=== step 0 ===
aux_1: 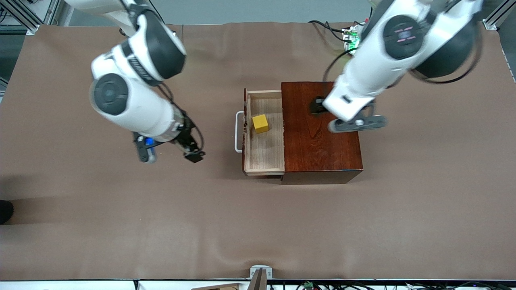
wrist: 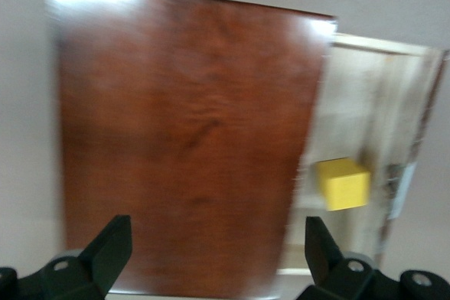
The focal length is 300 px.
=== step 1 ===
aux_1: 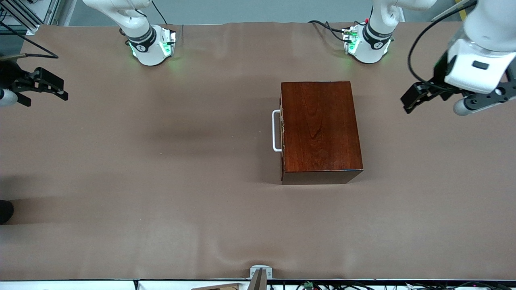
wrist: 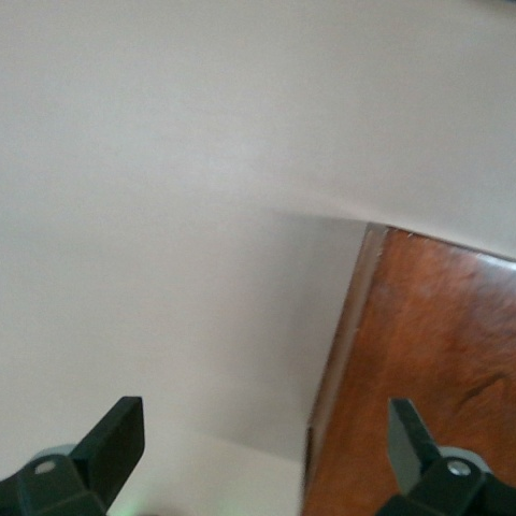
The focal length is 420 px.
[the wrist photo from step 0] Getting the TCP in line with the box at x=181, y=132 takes two inches left and one inch up.
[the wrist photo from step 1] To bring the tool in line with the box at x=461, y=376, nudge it right.
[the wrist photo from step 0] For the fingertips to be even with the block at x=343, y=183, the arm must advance nine inches.
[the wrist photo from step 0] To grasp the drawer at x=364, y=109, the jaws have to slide right.
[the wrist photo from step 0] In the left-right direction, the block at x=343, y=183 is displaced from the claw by six inches right.
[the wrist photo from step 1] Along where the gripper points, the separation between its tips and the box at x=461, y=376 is ten inches.
